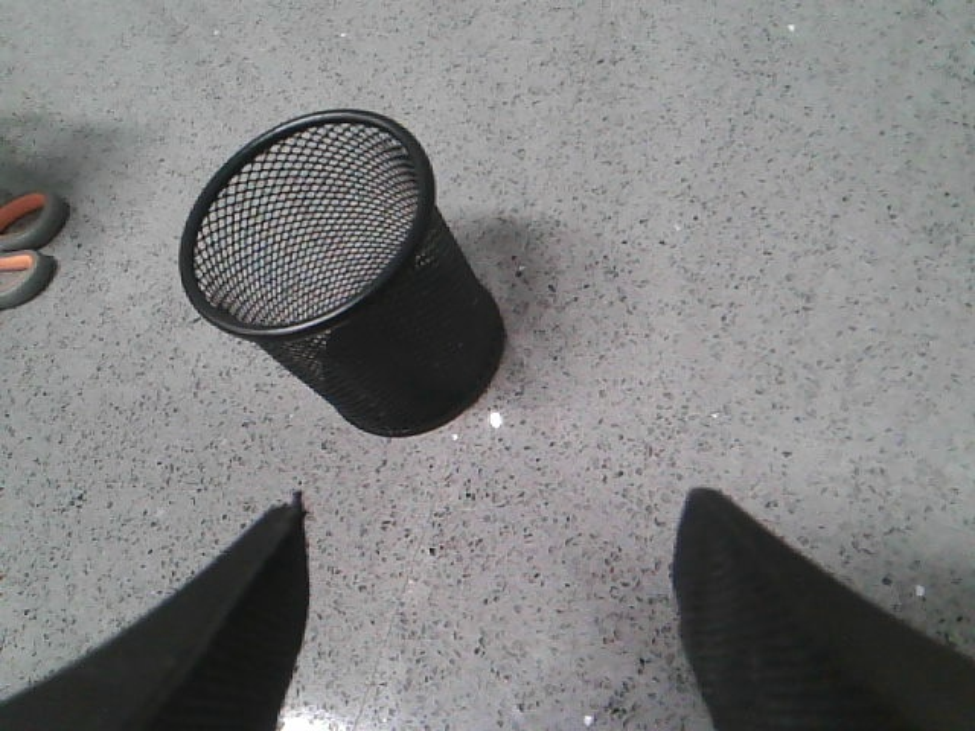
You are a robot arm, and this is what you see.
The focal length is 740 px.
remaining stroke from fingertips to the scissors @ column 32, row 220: 33.5 centimeters.
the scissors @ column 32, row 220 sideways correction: Left 26.0 centimeters.
